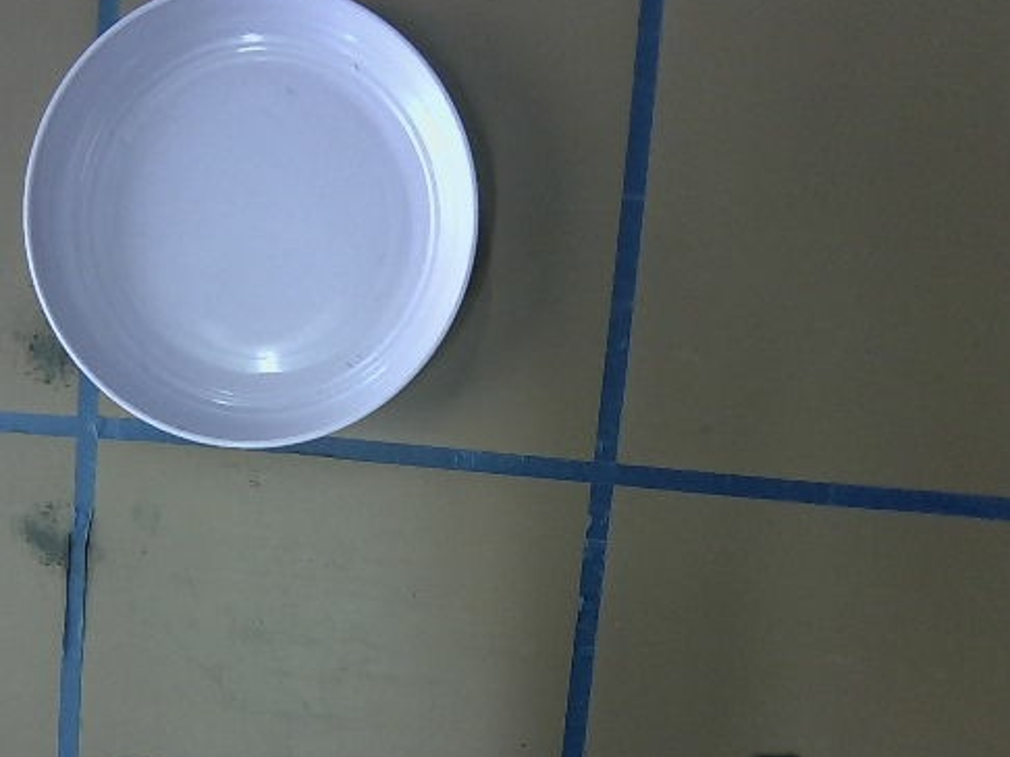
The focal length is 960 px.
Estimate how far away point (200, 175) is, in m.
0.432
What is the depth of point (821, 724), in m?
0.426
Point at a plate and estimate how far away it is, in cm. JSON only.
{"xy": [252, 179], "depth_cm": 43.1}
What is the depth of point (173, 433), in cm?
44.7
